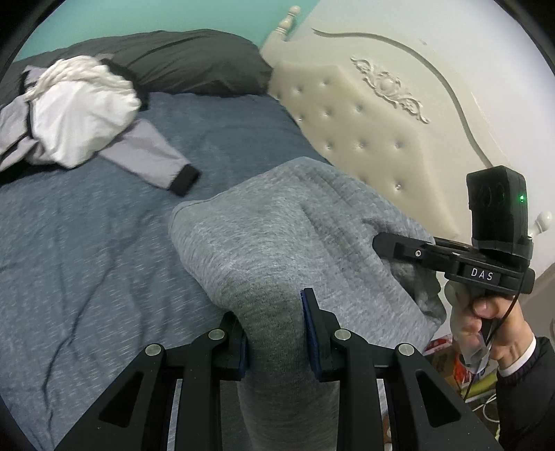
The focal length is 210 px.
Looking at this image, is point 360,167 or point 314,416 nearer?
point 314,416

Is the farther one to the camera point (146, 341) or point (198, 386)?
point (146, 341)

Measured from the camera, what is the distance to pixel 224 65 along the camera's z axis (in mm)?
564

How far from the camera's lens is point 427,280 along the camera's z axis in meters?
0.163

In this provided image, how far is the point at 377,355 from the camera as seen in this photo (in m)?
0.064

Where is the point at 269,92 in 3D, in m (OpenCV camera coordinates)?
(-0.044, -0.682, 0.833)

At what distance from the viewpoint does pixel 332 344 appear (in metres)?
0.072

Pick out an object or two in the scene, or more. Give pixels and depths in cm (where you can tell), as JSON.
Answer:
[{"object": "blue bedspread", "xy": [87, 243]}, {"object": "grey sweatshirt", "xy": [284, 236]}, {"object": "cream tufted headboard", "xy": [350, 128], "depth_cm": 64.0}]

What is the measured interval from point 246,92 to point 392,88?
1.832ft

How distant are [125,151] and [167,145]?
9.9cm

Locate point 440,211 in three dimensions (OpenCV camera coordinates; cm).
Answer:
(48.0, -8.2, 50.5)

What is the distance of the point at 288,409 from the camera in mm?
74

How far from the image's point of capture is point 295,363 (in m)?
0.079

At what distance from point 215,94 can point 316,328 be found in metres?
0.863

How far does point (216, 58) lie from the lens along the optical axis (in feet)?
1.753

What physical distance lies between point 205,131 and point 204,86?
25.5cm

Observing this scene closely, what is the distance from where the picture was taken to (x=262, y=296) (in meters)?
0.087

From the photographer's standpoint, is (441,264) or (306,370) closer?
(306,370)
